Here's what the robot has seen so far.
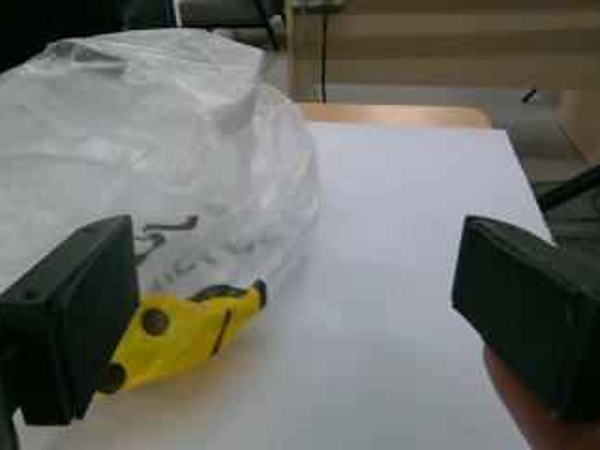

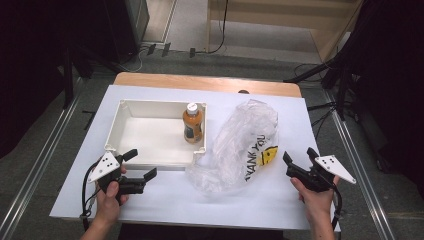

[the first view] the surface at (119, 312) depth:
8.7 centimeters
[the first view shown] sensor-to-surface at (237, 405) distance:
17.4 centimeters
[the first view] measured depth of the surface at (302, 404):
17.4 centimeters
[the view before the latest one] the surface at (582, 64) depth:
138.8 centimeters
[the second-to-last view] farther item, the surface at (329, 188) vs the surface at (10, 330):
The surface at (329, 188)
